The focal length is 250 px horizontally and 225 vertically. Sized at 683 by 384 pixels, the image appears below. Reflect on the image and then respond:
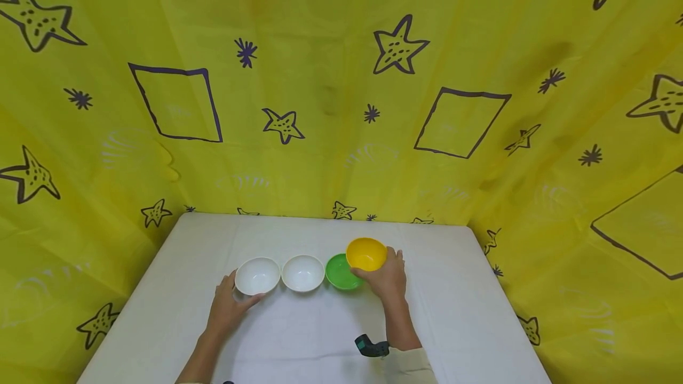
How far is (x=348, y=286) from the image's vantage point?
0.701 metres

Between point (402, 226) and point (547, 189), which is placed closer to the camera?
point (547, 189)

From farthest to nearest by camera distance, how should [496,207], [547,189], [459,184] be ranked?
1. [496,207]
2. [459,184]
3. [547,189]

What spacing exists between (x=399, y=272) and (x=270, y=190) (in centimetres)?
44.6

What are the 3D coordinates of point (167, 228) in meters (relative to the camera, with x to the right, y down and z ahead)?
(-0.535, 0.127, 0.793)

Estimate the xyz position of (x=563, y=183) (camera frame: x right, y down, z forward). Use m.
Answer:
(0.519, -0.023, 0.578)

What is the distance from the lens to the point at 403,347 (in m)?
0.439

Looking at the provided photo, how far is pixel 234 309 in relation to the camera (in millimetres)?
551

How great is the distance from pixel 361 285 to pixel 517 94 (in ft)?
2.029

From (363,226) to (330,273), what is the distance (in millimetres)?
226

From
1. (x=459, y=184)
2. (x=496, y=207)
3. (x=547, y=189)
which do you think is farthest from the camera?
(x=496, y=207)

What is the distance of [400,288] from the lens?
0.521 m

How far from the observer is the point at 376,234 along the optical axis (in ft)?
2.746

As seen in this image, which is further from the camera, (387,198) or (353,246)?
(387,198)

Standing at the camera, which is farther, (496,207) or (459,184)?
(496,207)

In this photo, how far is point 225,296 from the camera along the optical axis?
570 millimetres

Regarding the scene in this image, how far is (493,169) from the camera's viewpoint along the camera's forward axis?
694mm

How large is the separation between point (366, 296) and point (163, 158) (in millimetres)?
672

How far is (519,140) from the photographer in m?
0.640

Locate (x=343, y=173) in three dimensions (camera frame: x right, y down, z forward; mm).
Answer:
(17, -61, 711)

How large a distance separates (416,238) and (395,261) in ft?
0.951

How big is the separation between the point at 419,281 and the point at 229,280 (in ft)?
1.670

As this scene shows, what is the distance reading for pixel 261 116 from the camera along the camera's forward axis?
57.6cm
